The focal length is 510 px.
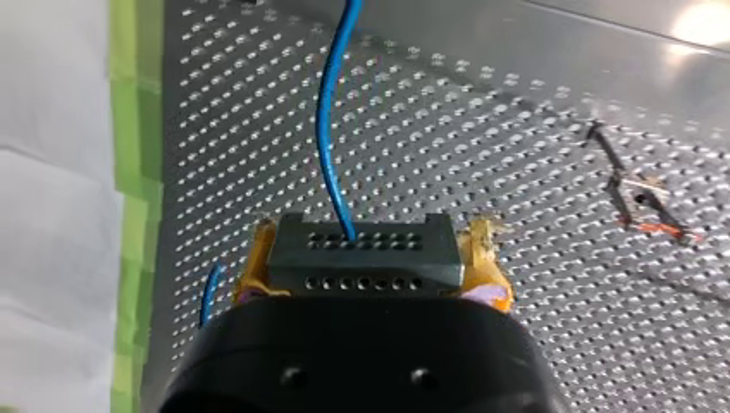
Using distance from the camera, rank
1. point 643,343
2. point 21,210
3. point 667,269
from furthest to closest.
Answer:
point 21,210 > point 643,343 > point 667,269

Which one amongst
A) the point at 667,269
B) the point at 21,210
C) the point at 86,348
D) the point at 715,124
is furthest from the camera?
the point at 86,348

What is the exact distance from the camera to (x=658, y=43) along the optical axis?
37.2 cm

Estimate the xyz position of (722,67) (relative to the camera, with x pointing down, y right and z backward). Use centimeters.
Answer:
(-10.4, 25.8, -37.0)

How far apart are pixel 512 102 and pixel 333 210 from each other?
0.187m

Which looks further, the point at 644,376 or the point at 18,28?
the point at 644,376

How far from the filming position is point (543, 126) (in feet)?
1.362

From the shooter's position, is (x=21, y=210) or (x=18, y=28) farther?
(x=21, y=210)

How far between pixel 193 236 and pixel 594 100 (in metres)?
0.394

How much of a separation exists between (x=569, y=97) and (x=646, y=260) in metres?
0.164

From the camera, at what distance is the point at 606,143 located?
388mm

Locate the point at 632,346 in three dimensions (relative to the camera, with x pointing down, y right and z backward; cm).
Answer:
(12.8, 25.5, -49.2)

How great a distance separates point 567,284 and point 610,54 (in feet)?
0.679

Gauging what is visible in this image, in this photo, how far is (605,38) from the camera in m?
0.377

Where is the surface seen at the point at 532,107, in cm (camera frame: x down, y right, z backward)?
(-8.3, 13.4, -40.9)

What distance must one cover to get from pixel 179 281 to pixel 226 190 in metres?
0.135

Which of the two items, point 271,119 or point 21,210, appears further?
point 21,210

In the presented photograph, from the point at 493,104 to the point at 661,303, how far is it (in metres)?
0.242

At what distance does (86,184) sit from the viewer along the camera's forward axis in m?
0.543

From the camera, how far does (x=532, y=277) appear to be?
482 mm

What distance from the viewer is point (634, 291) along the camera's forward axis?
465mm

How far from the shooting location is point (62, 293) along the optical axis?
2.090 ft

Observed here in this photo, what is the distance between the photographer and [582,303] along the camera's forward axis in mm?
483
